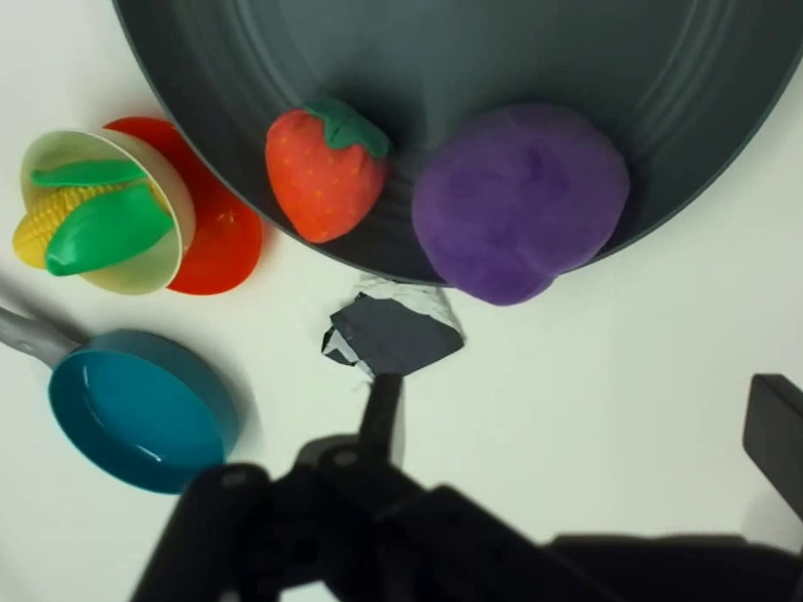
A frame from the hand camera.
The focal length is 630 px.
Judging by the image, how wide do you think the purple toy is?

7.9 centimetres.

Tell me how far it is between the plate at [534, 43] and the purple toy at [517, 195].

7.3 centimetres.

